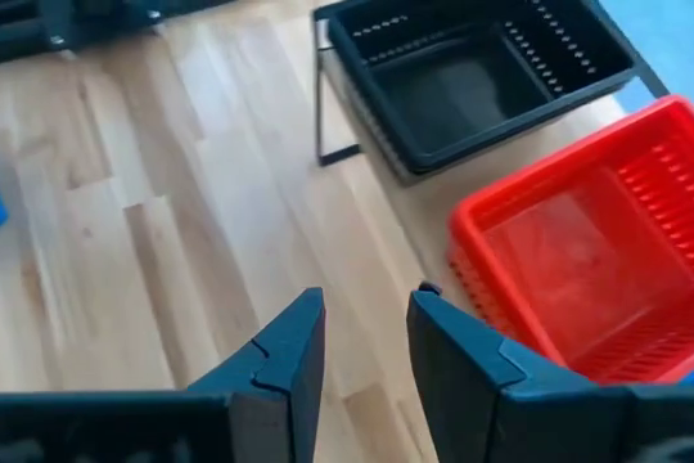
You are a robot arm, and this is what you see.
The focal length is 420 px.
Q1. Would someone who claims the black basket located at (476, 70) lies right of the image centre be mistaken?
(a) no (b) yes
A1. a

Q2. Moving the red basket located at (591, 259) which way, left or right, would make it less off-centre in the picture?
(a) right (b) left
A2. b

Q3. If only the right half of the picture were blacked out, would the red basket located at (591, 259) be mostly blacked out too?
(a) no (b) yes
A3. b

